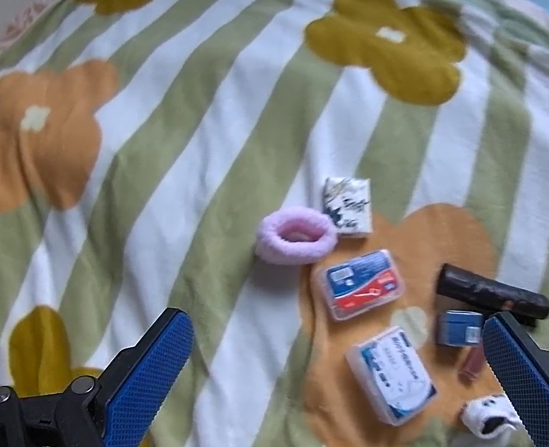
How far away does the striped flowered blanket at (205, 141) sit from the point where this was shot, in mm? 406 mm
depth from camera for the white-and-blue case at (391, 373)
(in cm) 27.8 cm
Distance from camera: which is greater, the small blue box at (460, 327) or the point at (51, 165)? The point at (51, 165)
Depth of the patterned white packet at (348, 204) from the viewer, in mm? 356 mm
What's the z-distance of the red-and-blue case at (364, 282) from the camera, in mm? 323 mm
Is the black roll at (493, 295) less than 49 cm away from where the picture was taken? Yes
